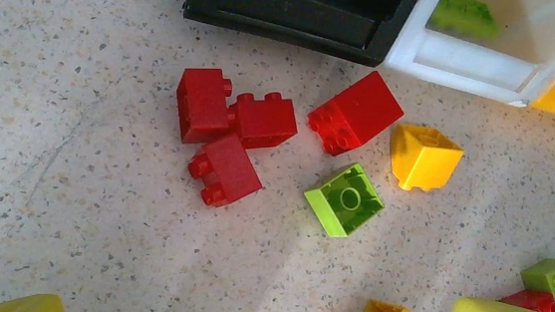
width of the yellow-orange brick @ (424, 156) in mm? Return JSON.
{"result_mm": 42}

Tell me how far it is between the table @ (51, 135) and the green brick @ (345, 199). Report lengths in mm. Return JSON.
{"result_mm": 163}

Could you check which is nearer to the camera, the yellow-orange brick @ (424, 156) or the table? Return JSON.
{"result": "table"}

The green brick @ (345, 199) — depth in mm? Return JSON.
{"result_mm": 226}

